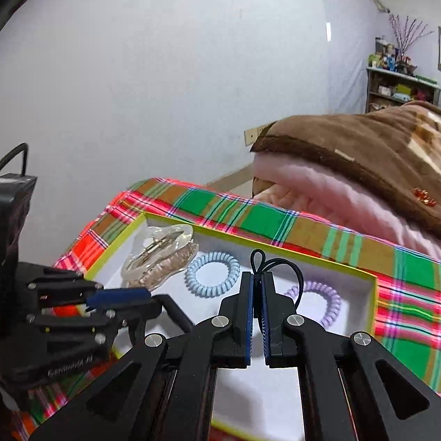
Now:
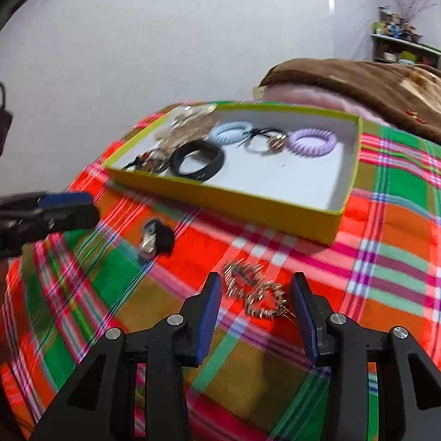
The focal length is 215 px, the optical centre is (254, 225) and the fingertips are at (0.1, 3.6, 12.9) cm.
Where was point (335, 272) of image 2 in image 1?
out of view
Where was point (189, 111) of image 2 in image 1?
[160, 234]
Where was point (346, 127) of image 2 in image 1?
[353, 282]
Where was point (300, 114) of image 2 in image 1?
[297, 260]
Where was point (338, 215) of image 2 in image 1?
out of view
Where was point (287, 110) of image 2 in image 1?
[283, 252]
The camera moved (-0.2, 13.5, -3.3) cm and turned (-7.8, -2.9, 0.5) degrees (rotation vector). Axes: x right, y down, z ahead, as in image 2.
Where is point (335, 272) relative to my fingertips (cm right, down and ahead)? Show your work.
Match in image 1: out of view, so can't triangulate
Depth ≈ 12.5 cm
Right of the camera ≈ 5.1 cm
Down from the camera ≈ 3.0 cm
Offset = (right, down, depth) - fingertips = (5.1, 3.0, 12.5) - (0.1, 3.6, 12.9) = (5.0, -0.6, -0.4) cm
Is that point where the fingertips would close? maybe
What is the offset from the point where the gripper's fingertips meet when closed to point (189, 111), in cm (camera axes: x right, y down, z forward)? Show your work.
Match in image 1: (160, 234)
Lens distortion: too large to triangulate
Depth ≈ 25.2 cm
Right of the camera ≈ -8.9 cm
Down from the camera ≈ -15.4 cm
Offset = (right, down, depth) - fingertips = (-8.9, -15.4, 25.2) - (0.1, 3.6, 12.9) = (-9.0, -19.0, 12.3) cm
Is that point where the fingertips would close? no
